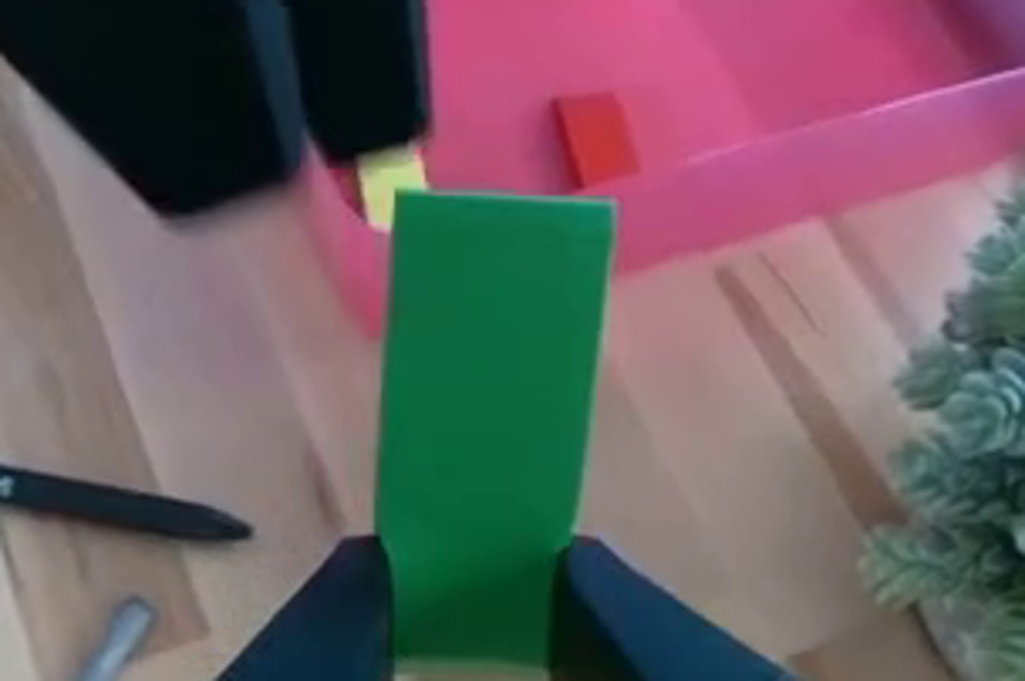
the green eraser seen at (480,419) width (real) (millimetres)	19
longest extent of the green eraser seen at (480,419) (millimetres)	44
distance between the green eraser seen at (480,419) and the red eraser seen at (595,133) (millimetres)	270
